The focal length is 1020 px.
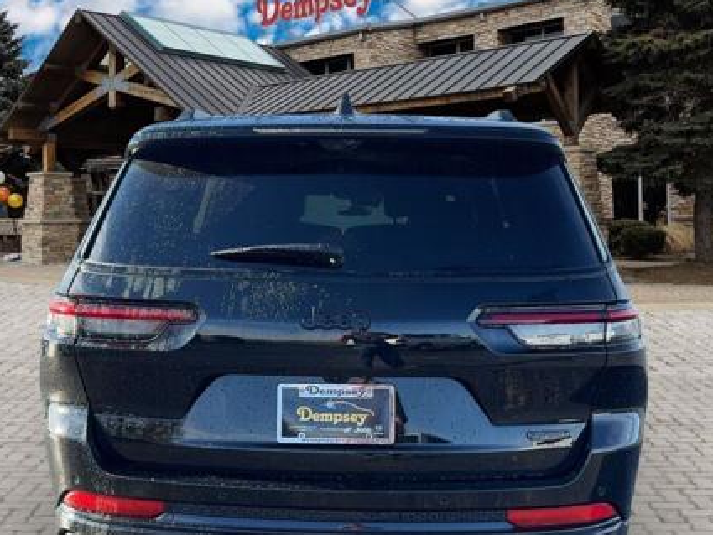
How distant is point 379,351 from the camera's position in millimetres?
3046

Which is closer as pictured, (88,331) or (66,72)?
(88,331)

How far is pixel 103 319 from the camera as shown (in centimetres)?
318

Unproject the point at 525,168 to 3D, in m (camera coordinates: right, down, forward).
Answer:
(0.56, -0.33, 3.39)

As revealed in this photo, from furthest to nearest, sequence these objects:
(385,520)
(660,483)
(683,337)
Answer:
(683,337) > (660,483) > (385,520)

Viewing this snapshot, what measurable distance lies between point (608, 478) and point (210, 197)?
60.8 inches

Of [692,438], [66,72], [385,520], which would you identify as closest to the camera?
[385,520]

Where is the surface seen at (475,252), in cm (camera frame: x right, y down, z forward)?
(37, -5, 319)

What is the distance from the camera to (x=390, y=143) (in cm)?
336

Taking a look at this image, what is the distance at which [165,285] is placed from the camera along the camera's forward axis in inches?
124

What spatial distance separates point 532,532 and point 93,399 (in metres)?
1.42

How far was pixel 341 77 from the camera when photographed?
2327 cm

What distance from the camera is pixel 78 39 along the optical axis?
24.8 meters

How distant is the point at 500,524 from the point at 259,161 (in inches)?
54.3

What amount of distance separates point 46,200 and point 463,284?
25.4 metres

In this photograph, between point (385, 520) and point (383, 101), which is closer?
point (385, 520)

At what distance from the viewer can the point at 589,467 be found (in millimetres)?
3145

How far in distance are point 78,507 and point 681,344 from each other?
9754 millimetres

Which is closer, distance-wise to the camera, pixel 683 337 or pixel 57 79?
pixel 683 337

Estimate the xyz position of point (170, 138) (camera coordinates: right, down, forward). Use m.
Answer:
(-0.62, -0.43, 3.42)

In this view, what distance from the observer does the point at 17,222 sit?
121 feet

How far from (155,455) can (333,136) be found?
1163 mm

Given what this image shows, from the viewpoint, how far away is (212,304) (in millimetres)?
3098
